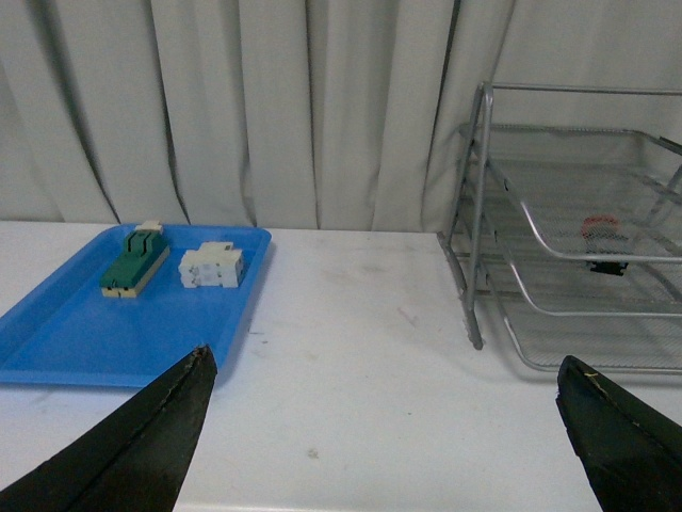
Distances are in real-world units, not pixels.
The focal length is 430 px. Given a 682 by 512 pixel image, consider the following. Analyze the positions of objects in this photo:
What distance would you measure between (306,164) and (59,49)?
0.372m

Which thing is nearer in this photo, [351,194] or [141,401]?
[141,401]

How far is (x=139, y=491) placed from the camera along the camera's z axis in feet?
0.235

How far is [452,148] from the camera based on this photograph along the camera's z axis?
2.122 feet

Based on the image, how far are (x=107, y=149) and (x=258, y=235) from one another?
266 mm

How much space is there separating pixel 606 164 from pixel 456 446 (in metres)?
0.516

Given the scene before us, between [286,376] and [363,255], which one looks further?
[363,255]

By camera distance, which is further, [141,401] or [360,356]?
[360,356]

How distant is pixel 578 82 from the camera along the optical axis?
23.13 inches

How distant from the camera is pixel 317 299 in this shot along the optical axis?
22.50 inches

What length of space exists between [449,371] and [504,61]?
420 mm

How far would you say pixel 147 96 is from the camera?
1.998 ft

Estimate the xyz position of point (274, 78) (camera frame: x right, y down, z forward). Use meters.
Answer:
(-0.092, -0.254, 0.587)

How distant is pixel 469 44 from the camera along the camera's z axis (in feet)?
1.840

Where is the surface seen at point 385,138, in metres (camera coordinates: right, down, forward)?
(0.067, -0.185, 0.635)

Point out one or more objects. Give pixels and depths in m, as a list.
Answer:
- white component (212, 266): 0.575 m
- green-and-cream block (134, 265): 0.585 m

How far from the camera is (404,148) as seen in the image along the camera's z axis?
0.642 meters

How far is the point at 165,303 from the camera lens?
554 mm
